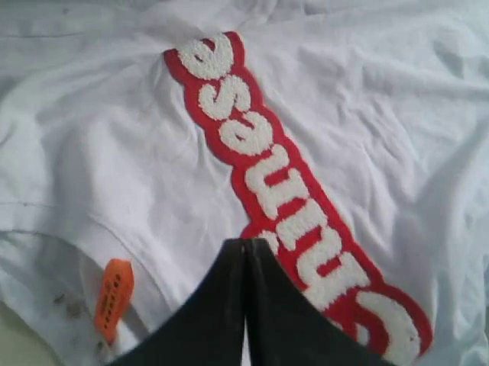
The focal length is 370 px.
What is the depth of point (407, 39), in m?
0.40
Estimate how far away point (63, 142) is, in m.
0.28
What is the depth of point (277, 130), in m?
0.32
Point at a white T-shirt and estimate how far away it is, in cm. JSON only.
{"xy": [316, 131], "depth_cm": 33.1}
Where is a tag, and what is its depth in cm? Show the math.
Position in the image: (118, 281)
Endpoints: (105, 339), (122, 261)
Span in the image = sqrt((122 - 105)^2 + (339 - 261)^2) = 80 px
Real span: about 4.7 cm
Distance = focal length * real span / span in the image = 370 * 4.7 / 80 = 21.7 cm
